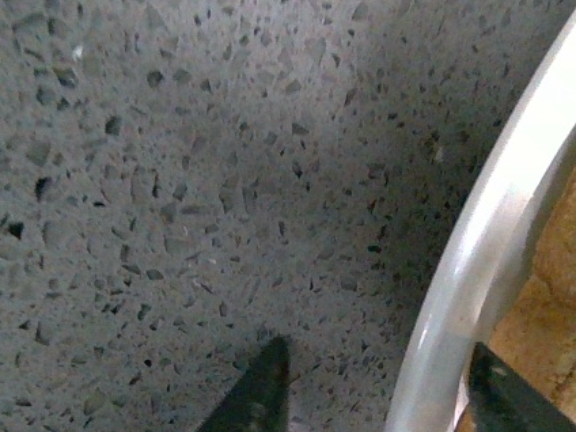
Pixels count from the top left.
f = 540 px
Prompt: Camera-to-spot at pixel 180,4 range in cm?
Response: 7.0 cm

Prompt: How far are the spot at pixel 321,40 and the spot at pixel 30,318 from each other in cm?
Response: 5.6 cm

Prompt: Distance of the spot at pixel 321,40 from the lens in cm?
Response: 8.2 cm

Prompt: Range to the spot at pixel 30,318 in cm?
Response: 7.3 cm

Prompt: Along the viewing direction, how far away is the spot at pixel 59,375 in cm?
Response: 7.7 cm

